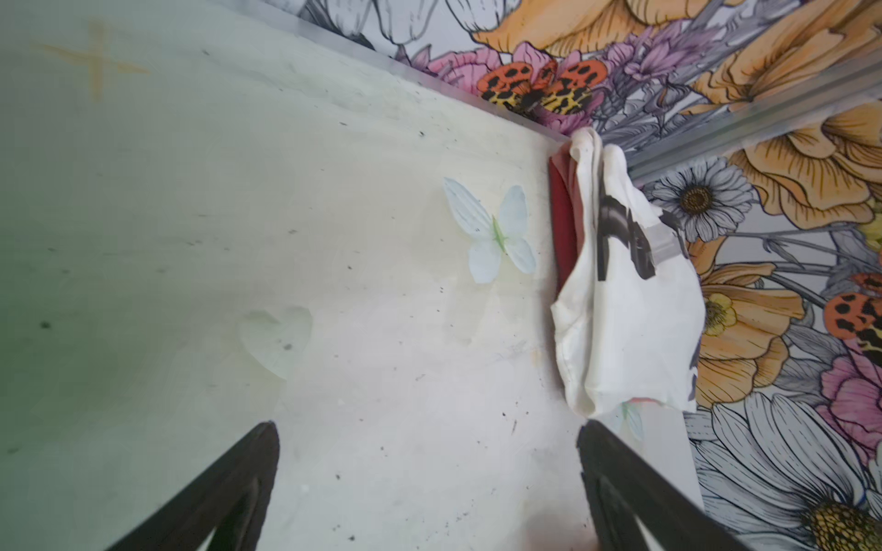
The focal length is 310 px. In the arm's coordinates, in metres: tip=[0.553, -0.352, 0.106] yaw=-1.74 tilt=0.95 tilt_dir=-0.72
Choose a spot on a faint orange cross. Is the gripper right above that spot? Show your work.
Faint orange cross: pixel (90, 58)
Going straight down, the gripper lands at: (329, 413)
Gap right in the picture ≈ -0.117 m
Gap up in the picture ≈ 0.139 m
Picture right, in the arm's axes = (cos(yaw), sin(yaw)) = (cos(-1.74), sin(-1.74)) = (-0.168, -0.986)
Picture up, in the arm's axes = (-sin(yaw), cos(yaw)) = (0.986, -0.168)
Move = gap right · picture right + gap up · picture up = -0.117 · (-0.168, -0.986) + 0.139 · (0.986, -0.168) = (0.157, 0.092) m
Goal = tip + move = (0.553, -0.352) + (0.157, 0.092) = (0.710, -0.260) m
Distance to move = √(0.157² + 0.092²) = 0.182 m
Lined up (within 0.02 m)? 0.182 ≥ 0.02, so no
